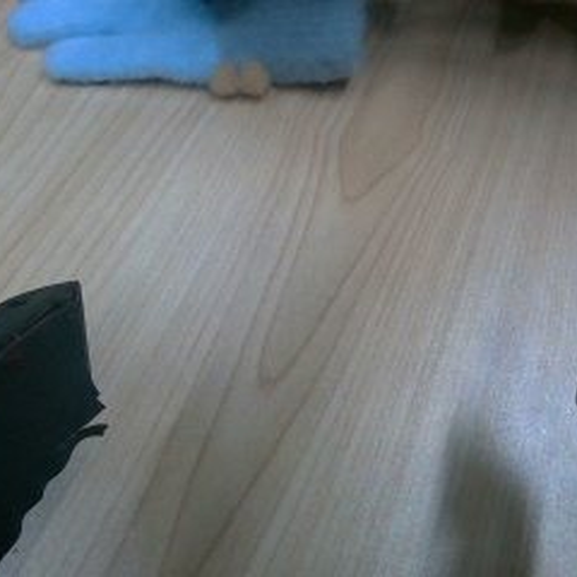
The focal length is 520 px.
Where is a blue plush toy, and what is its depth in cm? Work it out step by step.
Location: (232, 44)
Edges: (46, 48), (361, 48)
Size in pixels = 361 - 46 = 315 px
Physical size: about 10.5 cm
Depth = focal length * physical size / size in pixels = 520 * 10.5 / 315 = 17.3 cm
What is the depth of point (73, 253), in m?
0.14
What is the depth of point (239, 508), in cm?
10.6
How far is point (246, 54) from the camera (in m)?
0.16
